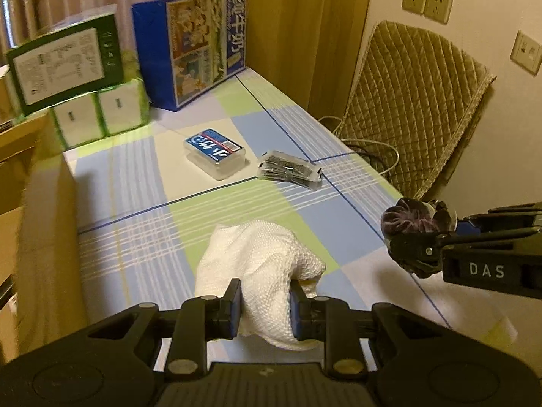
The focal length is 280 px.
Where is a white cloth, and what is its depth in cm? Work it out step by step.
Position in the image: (264, 254)
Endpoints: (247, 335), (283, 227)
Size in pixels = √((283 - 247)² + (335 - 227)²) = 114 px
True size ≈ 6.5 cm
Depth = focal length × true size / size in pixels = 280 × 6.5 / 114 = 16.0 cm
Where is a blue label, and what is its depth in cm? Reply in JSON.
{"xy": [209, 141], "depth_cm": 39.7}
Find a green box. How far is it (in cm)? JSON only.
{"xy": [72, 60], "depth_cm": 32.4}
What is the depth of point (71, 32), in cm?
29.0
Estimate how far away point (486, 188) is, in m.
0.638
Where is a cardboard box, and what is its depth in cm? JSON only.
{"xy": [36, 218], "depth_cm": 18.6}
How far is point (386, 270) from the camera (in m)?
0.306
